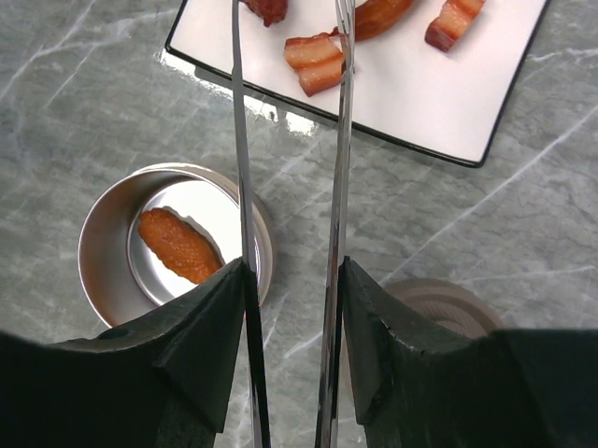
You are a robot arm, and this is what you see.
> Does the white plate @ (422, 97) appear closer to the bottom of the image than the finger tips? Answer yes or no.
No.
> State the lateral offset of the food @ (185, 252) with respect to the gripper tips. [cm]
7.5 cm left, more or less.
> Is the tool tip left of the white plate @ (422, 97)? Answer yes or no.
yes
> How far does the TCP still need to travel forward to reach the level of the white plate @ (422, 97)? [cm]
Looks like 13.0 cm.
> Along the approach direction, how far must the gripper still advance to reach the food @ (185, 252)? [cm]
5.9 cm or so.
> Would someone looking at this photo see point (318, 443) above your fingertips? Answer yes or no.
No.
